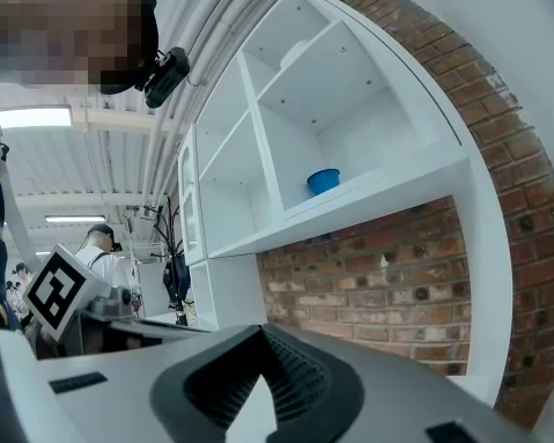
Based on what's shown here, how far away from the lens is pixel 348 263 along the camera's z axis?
1.792ft

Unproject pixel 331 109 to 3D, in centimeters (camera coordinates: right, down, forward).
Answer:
(15.6, -31.9, 45.1)

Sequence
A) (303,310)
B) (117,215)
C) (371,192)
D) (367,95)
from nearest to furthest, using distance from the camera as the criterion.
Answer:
(371,192) → (367,95) → (303,310) → (117,215)

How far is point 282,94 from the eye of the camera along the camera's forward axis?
1.255 ft

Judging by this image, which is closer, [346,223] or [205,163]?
[346,223]

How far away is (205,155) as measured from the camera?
2.412ft

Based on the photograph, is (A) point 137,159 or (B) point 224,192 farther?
(A) point 137,159

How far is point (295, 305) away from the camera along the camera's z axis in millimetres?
700

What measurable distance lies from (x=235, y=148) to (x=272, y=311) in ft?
2.440

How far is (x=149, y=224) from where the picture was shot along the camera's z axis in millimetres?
2935

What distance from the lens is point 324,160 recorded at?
0.512 meters

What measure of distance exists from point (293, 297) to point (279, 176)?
1.833ft

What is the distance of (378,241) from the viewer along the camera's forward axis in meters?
0.481

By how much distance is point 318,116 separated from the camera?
1.553ft

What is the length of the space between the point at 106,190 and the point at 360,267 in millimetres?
3657

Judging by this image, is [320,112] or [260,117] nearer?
[260,117]

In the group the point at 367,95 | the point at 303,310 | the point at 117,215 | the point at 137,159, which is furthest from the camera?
the point at 117,215

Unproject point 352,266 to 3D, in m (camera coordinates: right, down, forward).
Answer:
(0.246, 0.143, 0.537)

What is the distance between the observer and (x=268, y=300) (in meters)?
0.821

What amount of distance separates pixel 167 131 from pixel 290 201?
1.679 metres

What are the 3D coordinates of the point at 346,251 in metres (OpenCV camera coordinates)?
(0.230, 0.096, 0.554)

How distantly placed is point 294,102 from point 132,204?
3.417 meters

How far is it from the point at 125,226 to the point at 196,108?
3.320 m
